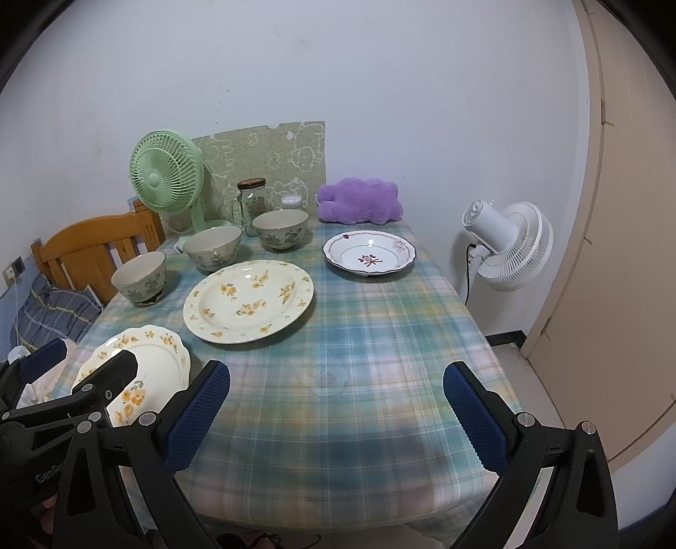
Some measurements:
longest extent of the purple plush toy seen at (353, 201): 0.22 m
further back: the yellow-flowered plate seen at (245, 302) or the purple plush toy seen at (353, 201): The purple plush toy
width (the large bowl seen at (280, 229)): 0.10 m
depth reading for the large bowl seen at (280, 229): 0.49 m
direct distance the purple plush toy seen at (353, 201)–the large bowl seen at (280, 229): 0.25 m
